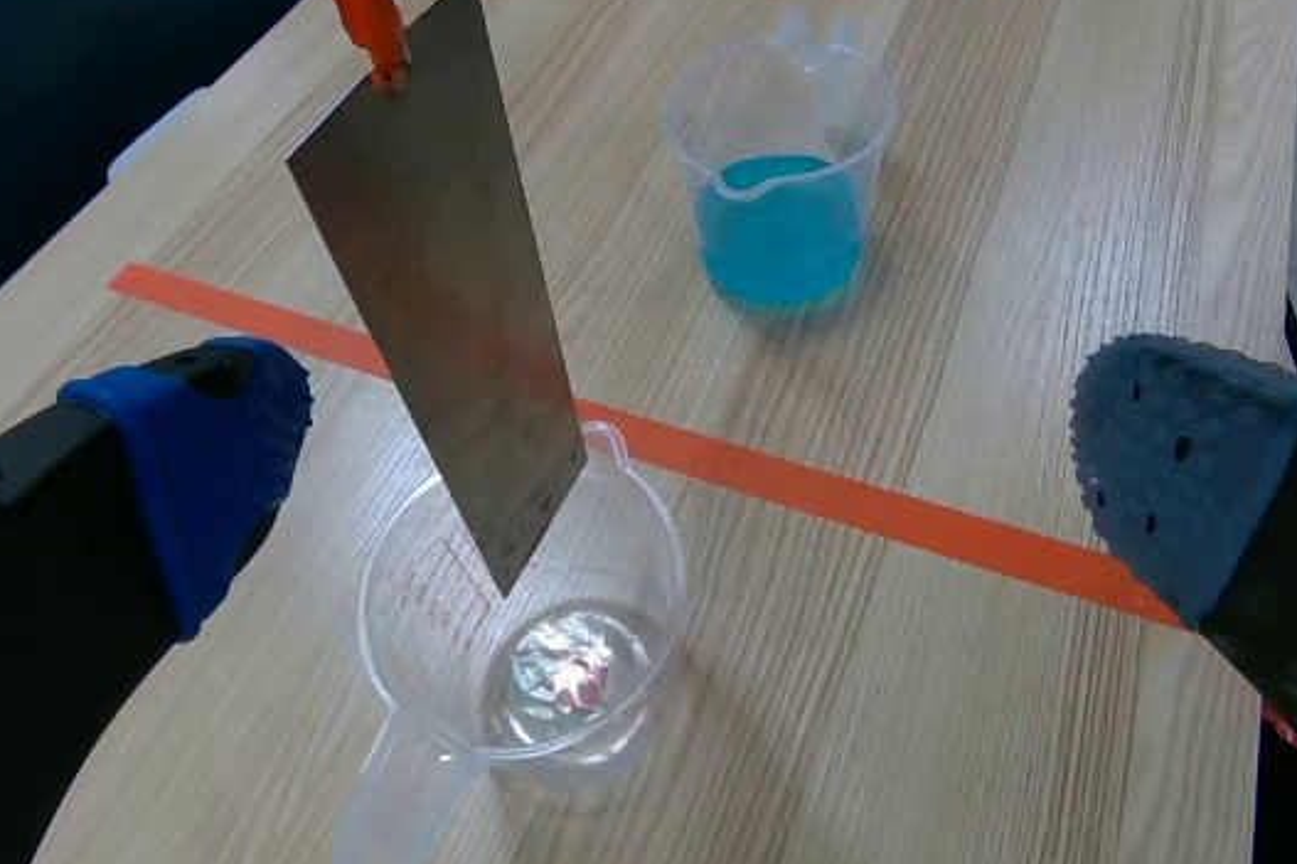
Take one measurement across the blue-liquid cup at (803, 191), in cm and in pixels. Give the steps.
True size ≈ 11.4 cm
Edge pixels: (759, 42), (833, 292)
Apparent size = √((833 - 759)² + (292 - 42)²) = 261 px
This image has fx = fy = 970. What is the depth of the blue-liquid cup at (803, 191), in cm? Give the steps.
Distance = focal length · true size / apparent size = 970 · 11.4 / 261 = 42.4 cm
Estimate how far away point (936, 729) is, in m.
0.31
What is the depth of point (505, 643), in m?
0.35
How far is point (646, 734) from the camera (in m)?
0.32
